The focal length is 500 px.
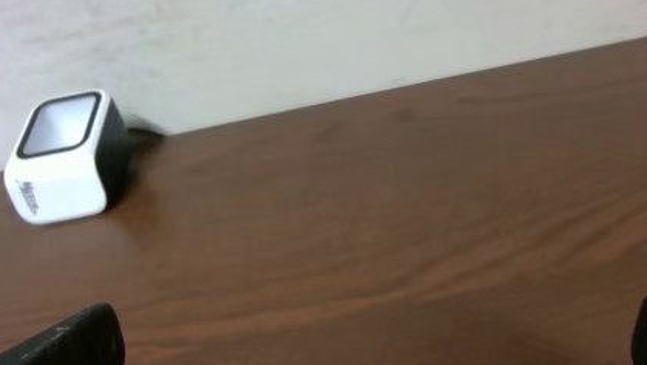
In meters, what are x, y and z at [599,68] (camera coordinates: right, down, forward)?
(0.313, -0.128, 0.535)

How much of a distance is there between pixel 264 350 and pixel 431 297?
109mm

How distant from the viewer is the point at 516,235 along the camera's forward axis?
13.56 inches

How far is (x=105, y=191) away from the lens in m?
0.486

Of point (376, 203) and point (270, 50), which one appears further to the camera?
point (270, 50)

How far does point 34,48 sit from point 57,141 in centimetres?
13.3

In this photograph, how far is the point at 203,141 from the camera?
1.974 feet

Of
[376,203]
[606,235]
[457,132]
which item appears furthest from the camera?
[457,132]

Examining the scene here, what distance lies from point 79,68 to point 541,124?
1.632ft

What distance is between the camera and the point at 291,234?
16.18 inches

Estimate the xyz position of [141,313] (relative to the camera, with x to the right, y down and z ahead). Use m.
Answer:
(-0.129, 0.093, 0.373)

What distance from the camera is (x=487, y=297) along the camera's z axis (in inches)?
11.97

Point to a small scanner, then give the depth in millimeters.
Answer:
(64, 156), 473 millimeters

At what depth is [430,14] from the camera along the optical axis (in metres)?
0.556

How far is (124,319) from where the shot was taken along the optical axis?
14.65 inches

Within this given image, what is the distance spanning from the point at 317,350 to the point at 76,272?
24.1 cm

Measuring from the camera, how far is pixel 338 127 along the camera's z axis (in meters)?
0.556

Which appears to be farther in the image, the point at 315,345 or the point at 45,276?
the point at 45,276
